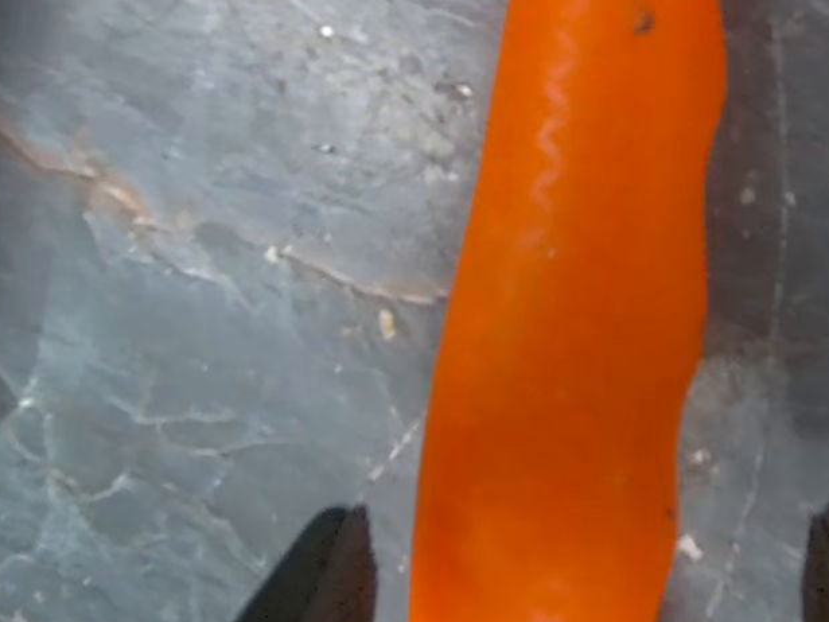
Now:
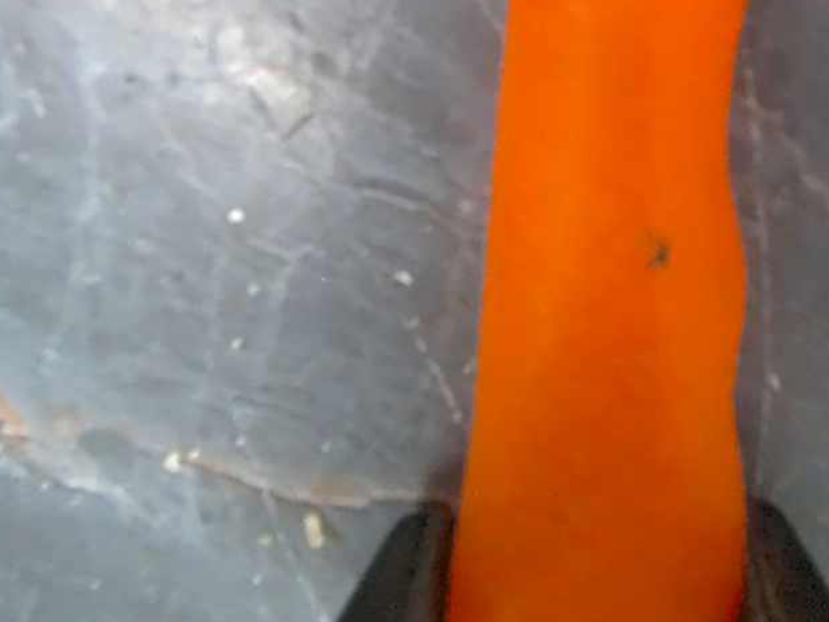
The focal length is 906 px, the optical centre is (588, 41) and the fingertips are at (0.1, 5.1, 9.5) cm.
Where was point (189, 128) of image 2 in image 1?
out of view
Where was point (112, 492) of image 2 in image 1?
[221, 280]
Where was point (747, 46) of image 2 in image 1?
out of view
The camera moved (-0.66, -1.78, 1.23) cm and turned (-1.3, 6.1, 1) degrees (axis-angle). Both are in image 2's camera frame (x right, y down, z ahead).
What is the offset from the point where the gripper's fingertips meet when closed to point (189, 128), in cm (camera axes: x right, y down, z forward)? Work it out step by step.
Same point in image 1: out of view, so can't triangulate
Depth by eye ~ 8.2 cm
Right of the camera = (x - centre x) * depth / focal length = (189 - 588) * 8.2 / 906 = -3.6 cm
Down from the camera = (y - centre y) * depth / focal length = (128 - 41) * 8.2 / 906 = 0.8 cm
From the fingertips = (right, down, depth) - fingertips = (-3.6, 0.8, 8.2) - (0.1, 5.1, 9.5) = (-3.7, -4.3, -1.3) cm
Between the fingers? no
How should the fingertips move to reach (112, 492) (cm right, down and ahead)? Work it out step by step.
Same point in image 1: (221, 280)
Lens distortion: small
Without the rotation = (221, 280) rotated by (1.3, -6.1, -1) degrees = (110, 277)
Parallax in y = 277 - 492 = -215 px
Pixels from centre = 277 - 41 = 236 px
Depth = (focal length * move down - pixels from centre * move ahead) / parallax = (906 * (-1.78) - 236 * 1.23) / (-215) = (-1612.68 - 290.28) / (-215) = -1902.96 / (-215) = 8.9 cm
Right of the camera ~ -4.6 cm
Down from the camera ~ 4.1 cm
From the fingertips = (right, down, depth) - fingertips = (-4.6, 4.1, 8.9) - (0.1, 5.1, 9.5) = (-4.7, -1.0, -0.6) cm
Between the fingers? maybe
